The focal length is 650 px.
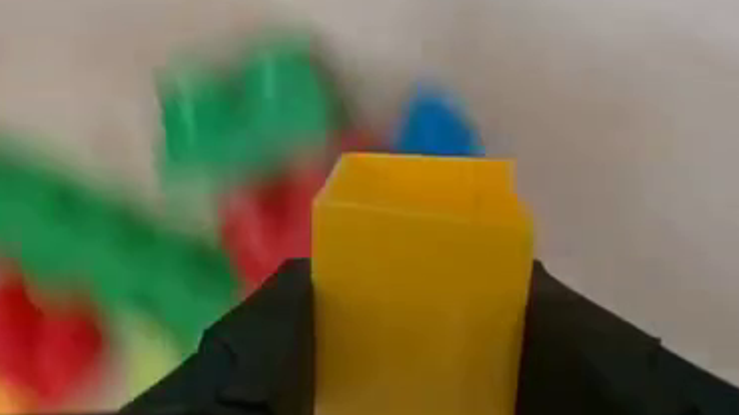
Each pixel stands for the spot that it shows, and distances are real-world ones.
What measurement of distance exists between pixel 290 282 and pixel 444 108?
0.118m

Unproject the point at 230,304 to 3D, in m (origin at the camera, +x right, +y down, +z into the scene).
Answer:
(-0.049, 0.034, 0.227)

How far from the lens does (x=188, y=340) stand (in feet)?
0.791

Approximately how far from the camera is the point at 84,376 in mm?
261

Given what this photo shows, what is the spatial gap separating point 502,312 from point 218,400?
0.138 ft

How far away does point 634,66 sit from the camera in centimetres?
20.8

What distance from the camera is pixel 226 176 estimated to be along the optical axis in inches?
8.90

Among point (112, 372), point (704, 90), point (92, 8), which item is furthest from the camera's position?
point (112, 372)

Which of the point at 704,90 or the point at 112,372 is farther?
the point at 112,372

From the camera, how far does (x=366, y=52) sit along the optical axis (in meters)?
0.222

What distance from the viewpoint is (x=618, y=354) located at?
0.073 metres

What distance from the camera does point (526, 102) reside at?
21.8 cm

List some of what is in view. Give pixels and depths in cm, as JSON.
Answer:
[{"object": "yellow brick", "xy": [422, 290], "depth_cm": 8.9}]

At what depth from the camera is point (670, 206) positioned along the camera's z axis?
21.9cm

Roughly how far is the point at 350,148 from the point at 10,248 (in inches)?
5.53

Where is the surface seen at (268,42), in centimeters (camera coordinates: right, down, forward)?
(-3.6, -5.9, 22.8)

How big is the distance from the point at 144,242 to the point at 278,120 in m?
0.073

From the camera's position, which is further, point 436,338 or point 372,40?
point 372,40
